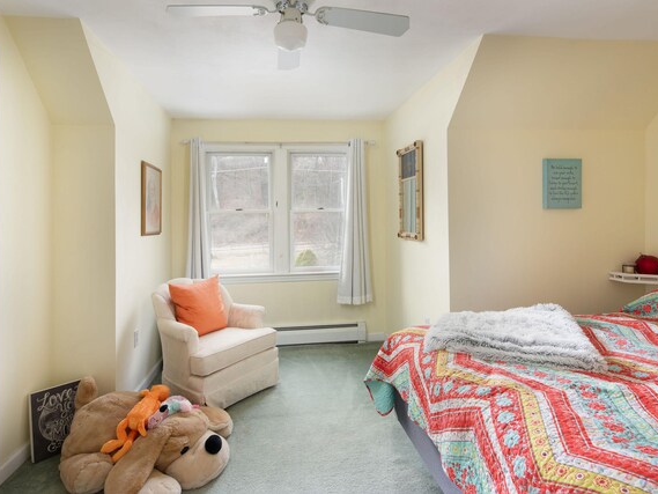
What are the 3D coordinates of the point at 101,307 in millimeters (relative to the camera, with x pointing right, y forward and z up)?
(-1424, 2518, -376)

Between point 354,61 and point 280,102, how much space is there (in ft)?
3.39

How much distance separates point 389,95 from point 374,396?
2.42 meters

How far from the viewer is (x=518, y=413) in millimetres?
1311

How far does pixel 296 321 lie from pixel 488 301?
1.99 meters

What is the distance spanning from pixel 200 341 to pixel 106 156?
1.38m

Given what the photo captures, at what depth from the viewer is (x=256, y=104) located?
11.8 ft

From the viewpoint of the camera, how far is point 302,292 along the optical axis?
4268 millimetres

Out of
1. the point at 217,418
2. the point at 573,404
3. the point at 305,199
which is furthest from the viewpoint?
the point at 305,199

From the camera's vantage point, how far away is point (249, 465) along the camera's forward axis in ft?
7.06

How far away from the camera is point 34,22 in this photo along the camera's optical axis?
6.67 ft

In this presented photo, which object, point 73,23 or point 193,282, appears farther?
point 193,282

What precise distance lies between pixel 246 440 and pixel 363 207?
251 centimetres

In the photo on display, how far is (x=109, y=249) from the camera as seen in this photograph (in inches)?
99.5

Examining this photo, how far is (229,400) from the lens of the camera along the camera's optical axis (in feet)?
9.14

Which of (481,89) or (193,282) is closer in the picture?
(481,89)

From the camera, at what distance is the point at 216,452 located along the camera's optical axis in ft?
6.78

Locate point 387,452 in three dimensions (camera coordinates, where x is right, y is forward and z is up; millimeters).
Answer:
(322, 2255, -1131)

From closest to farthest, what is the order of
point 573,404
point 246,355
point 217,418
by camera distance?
1. point 573,404
2. point 217,418
3. point 246,355

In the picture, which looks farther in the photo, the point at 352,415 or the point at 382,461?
the point at 352,415

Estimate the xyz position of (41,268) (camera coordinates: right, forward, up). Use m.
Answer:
(-1.68, 2.34, -0.13)

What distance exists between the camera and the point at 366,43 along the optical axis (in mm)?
2428

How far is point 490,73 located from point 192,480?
2.84 meters
